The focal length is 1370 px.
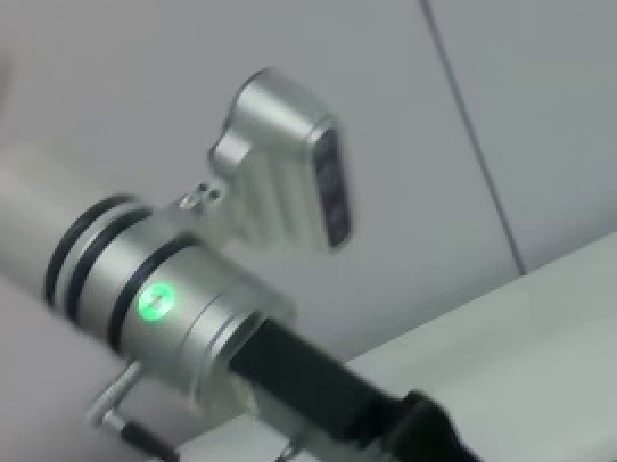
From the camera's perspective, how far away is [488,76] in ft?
2.920

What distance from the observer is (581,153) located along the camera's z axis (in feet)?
3.012

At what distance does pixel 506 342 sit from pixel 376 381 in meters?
0.084

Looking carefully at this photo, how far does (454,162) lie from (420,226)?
0.155 feet

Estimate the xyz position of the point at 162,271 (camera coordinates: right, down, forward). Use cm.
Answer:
(-5.4, 1.6, 52.5)

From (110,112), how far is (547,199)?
0.956 ft

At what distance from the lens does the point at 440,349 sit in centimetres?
84.3

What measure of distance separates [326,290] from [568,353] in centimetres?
20.1

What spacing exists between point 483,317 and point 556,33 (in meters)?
0.193

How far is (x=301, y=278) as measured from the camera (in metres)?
0.891

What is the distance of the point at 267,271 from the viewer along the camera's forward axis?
0.884 m

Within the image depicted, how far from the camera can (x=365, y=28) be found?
864mm

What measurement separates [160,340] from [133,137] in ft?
1.131

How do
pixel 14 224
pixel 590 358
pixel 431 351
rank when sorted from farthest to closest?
pixel 431 351
pixel 590 358
pixel 14 224

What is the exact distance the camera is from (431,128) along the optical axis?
2.916 ft

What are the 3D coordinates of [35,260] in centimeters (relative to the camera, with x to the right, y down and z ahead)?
(-10.2, 1.2, 53.6)

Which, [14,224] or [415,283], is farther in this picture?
[415,283]

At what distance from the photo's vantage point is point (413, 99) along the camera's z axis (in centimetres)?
88.1

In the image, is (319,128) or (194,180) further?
(194,180)

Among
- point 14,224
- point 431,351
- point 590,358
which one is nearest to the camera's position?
point 14,224

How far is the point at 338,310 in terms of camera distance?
0.902m

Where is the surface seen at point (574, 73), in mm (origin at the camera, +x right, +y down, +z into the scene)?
(176, -104, 904)
